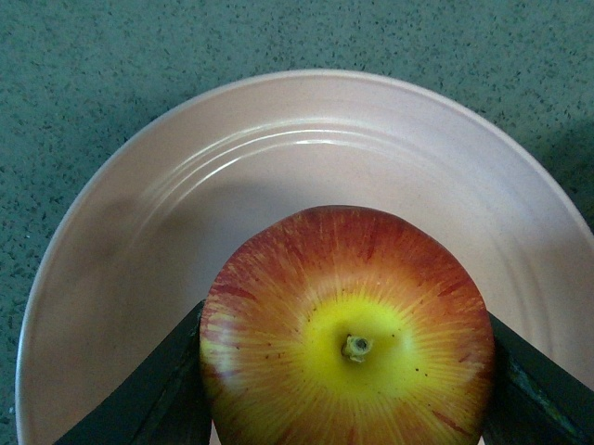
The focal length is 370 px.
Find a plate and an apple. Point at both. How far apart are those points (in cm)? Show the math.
Plate: pixel (159, 241), depth ≈ 14.7 cm
Apple: pixel (345, 328), depth ≈ 7.4 cm
Gap across the image ≈ 6.6 cm
Depth gap = 14.7 − 7.4 = 7.3 cm
Total distance = √(gap across the image² + depth gap²) = √(6.6² + 7.3²) = 9.8 cm
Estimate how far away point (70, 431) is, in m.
0.059
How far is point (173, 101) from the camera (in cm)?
18.1
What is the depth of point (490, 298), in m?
0.148
